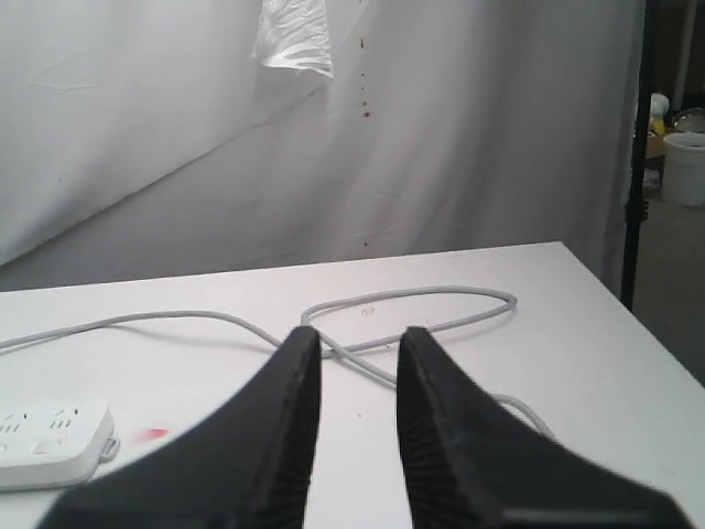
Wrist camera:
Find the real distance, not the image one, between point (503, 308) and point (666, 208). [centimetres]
251.2 cm
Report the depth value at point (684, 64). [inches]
129.0 in
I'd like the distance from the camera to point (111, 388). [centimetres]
52.7 cm
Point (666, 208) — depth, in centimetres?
268.8 cm
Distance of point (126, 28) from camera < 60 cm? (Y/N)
N
